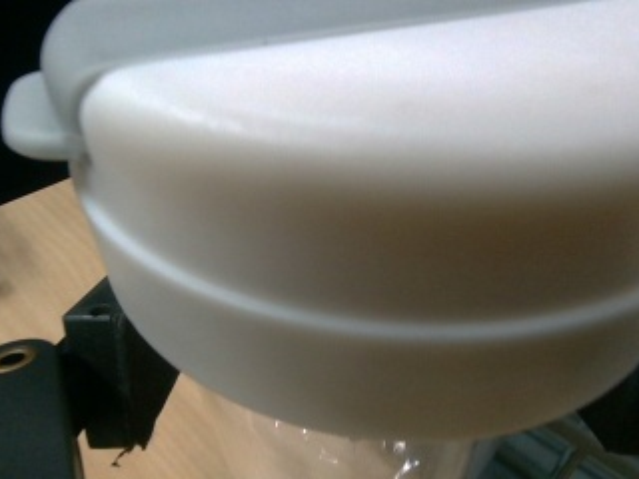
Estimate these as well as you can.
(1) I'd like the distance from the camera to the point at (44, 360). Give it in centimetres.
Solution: 6.2
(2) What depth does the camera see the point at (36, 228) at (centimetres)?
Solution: 39.1
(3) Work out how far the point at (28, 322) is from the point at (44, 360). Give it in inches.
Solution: 11.6
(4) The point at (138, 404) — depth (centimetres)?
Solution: 7.4
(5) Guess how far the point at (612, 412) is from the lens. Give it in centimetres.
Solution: 7.3
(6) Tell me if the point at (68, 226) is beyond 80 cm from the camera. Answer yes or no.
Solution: No
